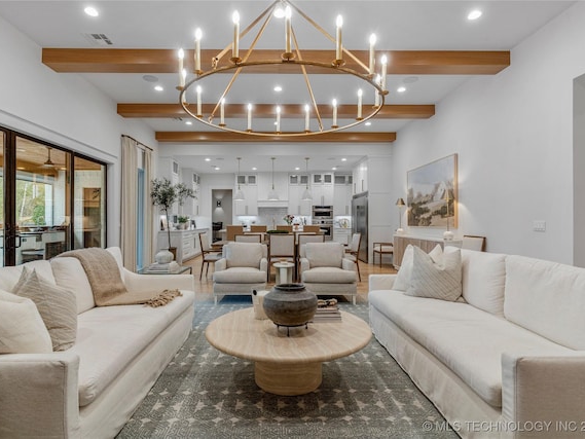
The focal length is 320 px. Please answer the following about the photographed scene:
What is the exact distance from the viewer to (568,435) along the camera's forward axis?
137 centimetres

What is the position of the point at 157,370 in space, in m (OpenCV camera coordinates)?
(-0.98, 1.10, 2.32)

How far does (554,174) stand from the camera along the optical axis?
3.43 meters

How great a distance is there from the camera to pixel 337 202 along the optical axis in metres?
10.6

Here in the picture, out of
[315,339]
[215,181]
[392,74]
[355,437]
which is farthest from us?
[215,181]

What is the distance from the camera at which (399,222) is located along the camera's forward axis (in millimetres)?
7664

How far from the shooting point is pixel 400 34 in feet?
11.6

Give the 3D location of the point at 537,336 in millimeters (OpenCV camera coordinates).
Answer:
(1521, 730, 2069)

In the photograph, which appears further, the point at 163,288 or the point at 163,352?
the point at 163,288

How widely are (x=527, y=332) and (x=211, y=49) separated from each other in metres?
4.07

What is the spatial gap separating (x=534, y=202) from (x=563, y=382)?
116 inches

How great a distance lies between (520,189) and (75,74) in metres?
5.89

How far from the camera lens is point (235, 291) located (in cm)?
449

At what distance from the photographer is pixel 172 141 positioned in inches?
303

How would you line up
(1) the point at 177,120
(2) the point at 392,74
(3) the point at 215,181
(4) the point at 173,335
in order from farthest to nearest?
(3) the point at 215,181, (1) the point at 177,120, (2) the point at 392,74, (4) the point at 173,335

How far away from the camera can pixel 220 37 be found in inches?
140

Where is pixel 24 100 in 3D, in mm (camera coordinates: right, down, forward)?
(-2892, -1284, 3387)

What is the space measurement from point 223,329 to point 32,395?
1108mm

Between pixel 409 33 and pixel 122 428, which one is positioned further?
pixel 409 33

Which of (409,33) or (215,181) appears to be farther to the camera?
(215,181)

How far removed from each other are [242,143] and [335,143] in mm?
2312

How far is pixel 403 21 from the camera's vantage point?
3.30 metres

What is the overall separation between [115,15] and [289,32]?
2.56m
